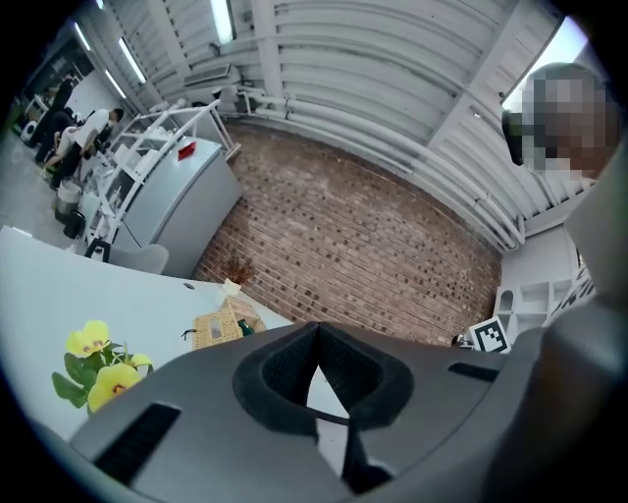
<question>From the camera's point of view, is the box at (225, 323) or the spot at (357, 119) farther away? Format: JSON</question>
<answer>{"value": "spot at (357, 119)"}</answer>
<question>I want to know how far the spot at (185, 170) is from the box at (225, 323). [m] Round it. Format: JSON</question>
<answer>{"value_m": 1.0}</answer>
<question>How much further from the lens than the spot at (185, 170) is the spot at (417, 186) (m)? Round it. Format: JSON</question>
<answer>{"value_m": 0.8}</answer>
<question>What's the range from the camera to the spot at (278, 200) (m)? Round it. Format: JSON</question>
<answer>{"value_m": 1.3}</answer>
